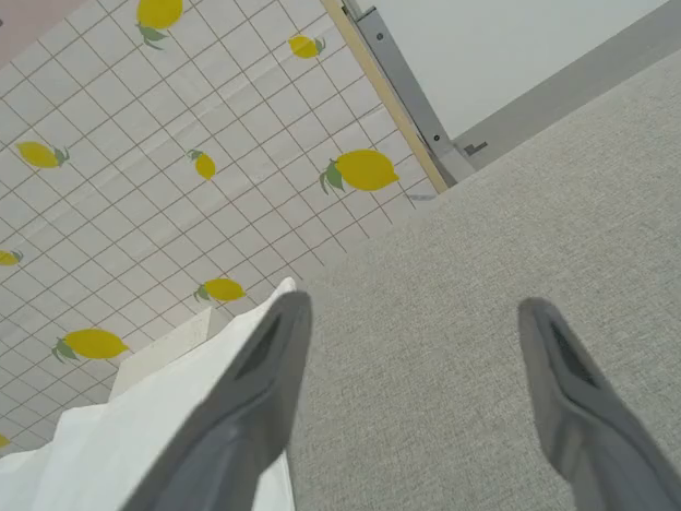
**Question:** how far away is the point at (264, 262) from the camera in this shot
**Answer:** 0.961 m

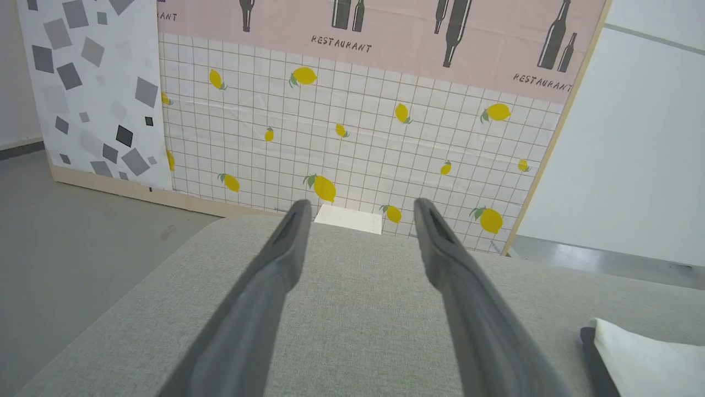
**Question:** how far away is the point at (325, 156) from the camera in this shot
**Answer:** 0.917 m

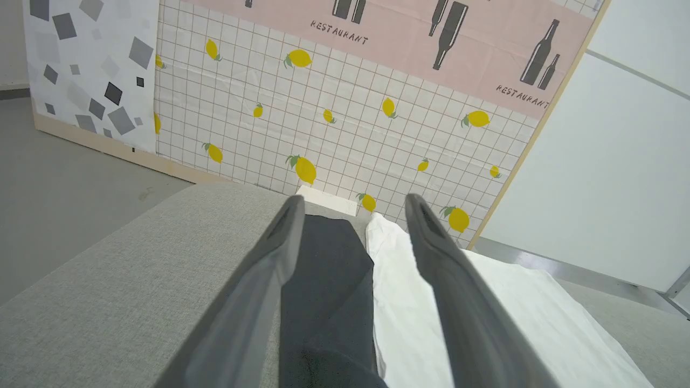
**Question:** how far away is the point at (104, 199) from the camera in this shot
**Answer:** 0.850 m

